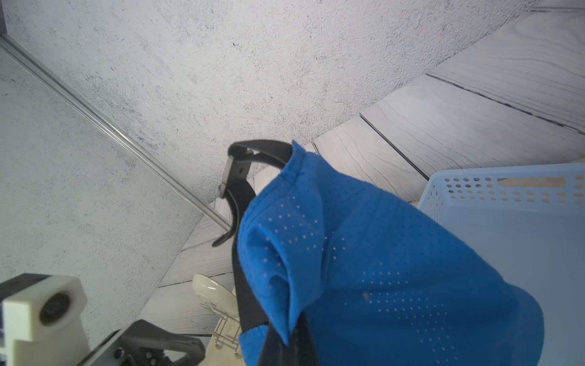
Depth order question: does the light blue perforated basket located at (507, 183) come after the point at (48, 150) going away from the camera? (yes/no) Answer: no
